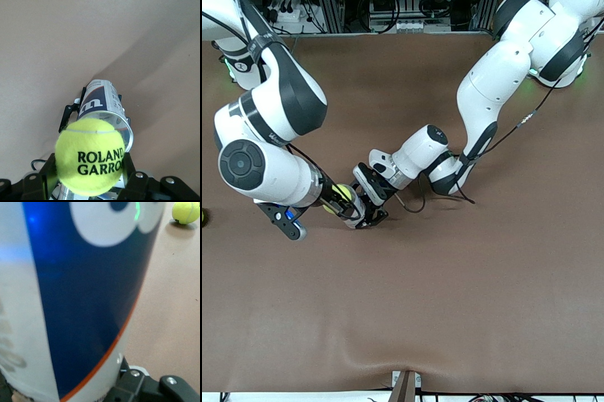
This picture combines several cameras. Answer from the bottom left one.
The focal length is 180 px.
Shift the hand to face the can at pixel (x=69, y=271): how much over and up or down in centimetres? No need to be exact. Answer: Right by 1 cm and up by 8 cm
